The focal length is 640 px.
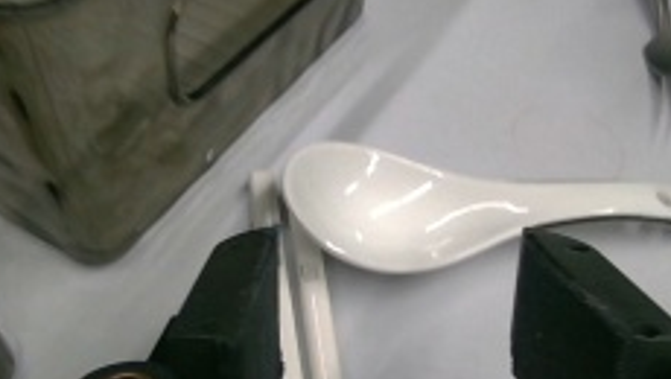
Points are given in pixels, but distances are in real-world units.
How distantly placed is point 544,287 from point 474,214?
0.095 metres

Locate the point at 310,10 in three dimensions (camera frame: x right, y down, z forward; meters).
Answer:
(-0.008, -0.057, 0.209)

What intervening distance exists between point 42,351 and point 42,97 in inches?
2.55

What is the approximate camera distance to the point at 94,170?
145 mm

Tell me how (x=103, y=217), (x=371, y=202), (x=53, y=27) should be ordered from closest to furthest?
(x=53, y=27), (x=103, y=217), (x=371, y=202)

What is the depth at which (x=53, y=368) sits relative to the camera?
14.9 cm

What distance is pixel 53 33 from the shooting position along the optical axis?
0.383 ft

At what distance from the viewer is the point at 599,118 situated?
0.230m

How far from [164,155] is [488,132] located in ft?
0.361

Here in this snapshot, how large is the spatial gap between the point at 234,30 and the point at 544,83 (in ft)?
0.379

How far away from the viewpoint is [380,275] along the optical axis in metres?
0.175

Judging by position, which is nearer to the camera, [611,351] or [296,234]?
[611,351]

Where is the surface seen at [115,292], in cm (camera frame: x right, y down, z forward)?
(-5.7, 2.7, 16.4)

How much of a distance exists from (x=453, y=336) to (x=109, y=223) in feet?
0.305

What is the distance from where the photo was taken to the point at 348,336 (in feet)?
0.531

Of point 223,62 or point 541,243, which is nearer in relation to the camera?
point 541,243

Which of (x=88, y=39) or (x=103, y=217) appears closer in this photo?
(x=88, y=39)

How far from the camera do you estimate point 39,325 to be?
15.6 cm

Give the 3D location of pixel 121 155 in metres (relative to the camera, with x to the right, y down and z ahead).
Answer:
(-0.050, -0.008, 0.150)

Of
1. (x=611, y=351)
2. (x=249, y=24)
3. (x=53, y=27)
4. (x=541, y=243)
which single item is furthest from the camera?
(x=249, y=24)

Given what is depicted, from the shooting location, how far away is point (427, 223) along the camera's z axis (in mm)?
178

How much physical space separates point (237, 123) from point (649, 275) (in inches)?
5.17

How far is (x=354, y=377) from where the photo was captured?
15.5 cm
